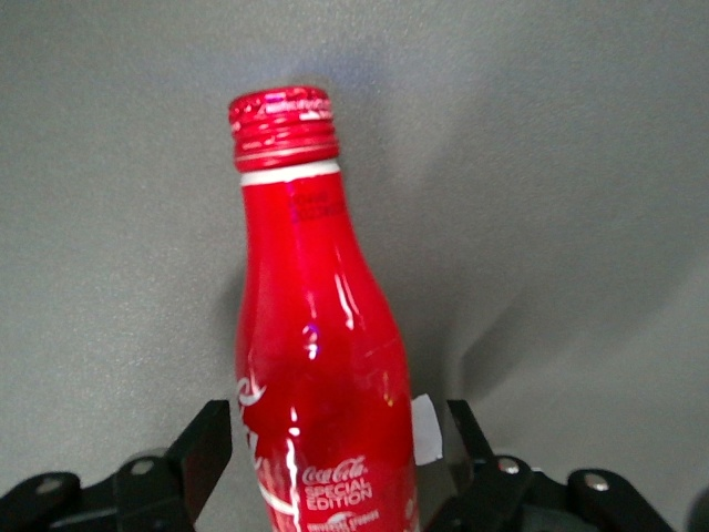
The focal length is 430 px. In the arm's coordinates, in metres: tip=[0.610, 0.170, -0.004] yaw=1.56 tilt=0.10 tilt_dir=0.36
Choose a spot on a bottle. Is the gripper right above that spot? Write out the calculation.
Bottle: at (316, 366)
Where the gripper would land: (332, 413)
Offset right in the picture ≈ -0.001 m
Offset up in the picture ≈ 0.040 m
Picture right, in the arm's axes = (cos(yaw), sin(yaw)) = (cos(1.56), sin(1.56)) = (0.011, 1.000)
Picture up, in the arm's axes = (-sin(yaw), cos(yaw)) = (-1.000, 0.011)
Move = offset right × picture right + offset up × picture up = -0.001 × (0.011, 1.000) + 0.040 × (-1.000, 0.011) = (-0.040, -0.001) m
New position = tip + move = (0.610, 0.170) + (-0.040, -0.001) = (0.570, 0.169) m
Distance to move = √((-0.040)² + (-0.001)²) = 0.040 m
Lined up (within 0.02 m)? 0.040 ≥ 0.02, so no
